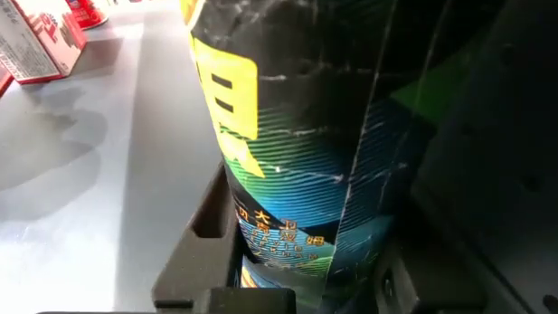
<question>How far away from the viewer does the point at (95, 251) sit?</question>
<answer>about 18.5 centimetres</answer>
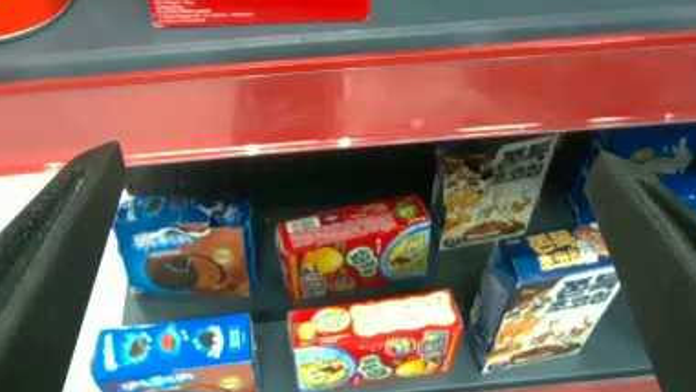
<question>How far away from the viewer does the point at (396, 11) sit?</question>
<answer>about 26.7 centimetres</answer>
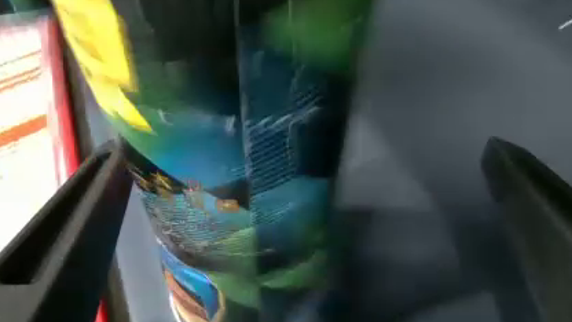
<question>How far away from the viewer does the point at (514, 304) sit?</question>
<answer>about 18.7 centimetres</answer>
